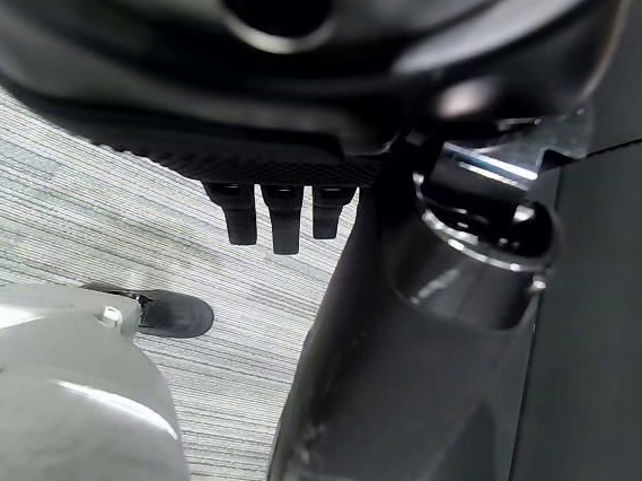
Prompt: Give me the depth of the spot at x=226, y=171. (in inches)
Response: About 3.1 in from the camera.

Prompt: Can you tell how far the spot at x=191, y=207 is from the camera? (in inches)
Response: That's 23.3 in.

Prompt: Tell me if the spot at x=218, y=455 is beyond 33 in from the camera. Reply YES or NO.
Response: NO

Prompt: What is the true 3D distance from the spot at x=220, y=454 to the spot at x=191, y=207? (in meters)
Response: About 0.441 m apart.

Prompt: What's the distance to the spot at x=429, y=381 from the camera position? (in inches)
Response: The spot at x=429, y=381 sits about 2.9 in away.

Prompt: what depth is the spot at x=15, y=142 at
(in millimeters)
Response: 494 mm or so.

